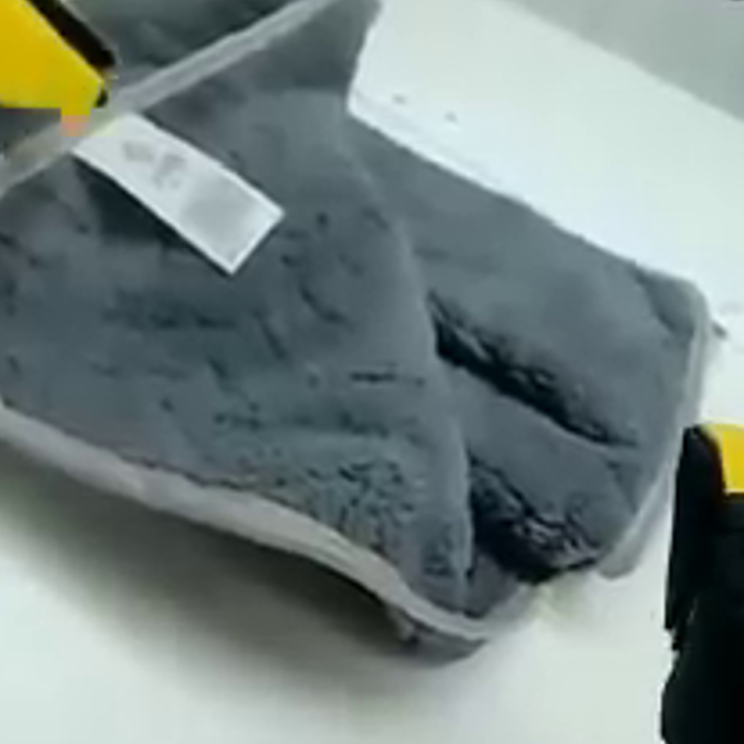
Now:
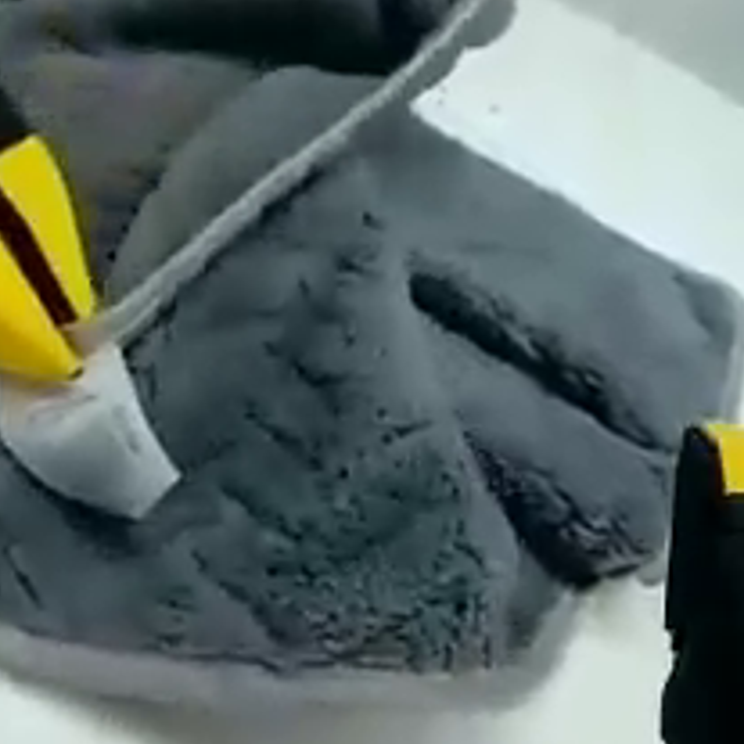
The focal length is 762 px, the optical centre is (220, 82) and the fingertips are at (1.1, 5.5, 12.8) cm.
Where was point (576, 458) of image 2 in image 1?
[530, 456]
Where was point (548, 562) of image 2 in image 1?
[501, 558]
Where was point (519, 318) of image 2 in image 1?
[467, 321]
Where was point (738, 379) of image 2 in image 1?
[699, 372]
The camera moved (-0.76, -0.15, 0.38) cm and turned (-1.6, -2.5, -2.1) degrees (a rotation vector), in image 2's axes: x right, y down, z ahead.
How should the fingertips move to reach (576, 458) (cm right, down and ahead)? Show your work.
In image 1: (530, 456)
Lens distortion: too large to triangulate
Depth ≈ 15.3 cm
Right of the camera ≈ 8.6 cm
Down from the camera ≈ 9.1 cm
From the fingertips = (right, down, depth) − fingertips = (8.6, 9.1, 15.3) − (1.1, 5.5, 12.8) = (7.5, 3.6, 2.5) cm
Is that point where the fingertips would close? no
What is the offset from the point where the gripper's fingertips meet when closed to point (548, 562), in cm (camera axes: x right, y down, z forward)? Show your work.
In image 1: (501, 558)
Lens distortion: too large to triangulate
Depth ≈ 13.6 cm
Right of the camera ≈ 7.4 cm
Down from the camera ≈ 10.9 cm
From the fingertips = (right, down, depth) − fingertips = (7.4, 10.9, 13.6) − (1.1, 5.5, 12.8) = (6.3, 5.4, 0.8) cm
Is that point where the fingertips would close? no
